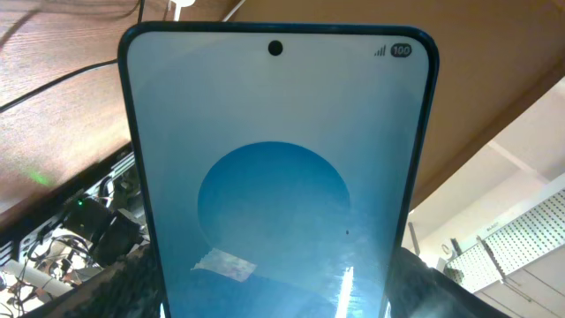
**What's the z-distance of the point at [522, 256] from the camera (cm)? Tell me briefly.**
Roughly 175.0 cm.

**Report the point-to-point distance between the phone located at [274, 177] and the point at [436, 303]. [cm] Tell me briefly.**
Just about 5.1 cm.

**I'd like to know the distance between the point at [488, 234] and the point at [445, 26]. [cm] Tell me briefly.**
About 195.2 cm.

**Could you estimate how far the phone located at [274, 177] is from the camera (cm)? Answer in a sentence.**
Its depth is about 8.1 cm.

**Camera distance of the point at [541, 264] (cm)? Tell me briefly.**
Estimated at 168.2 cm.

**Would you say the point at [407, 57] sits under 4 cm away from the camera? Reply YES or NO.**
NO

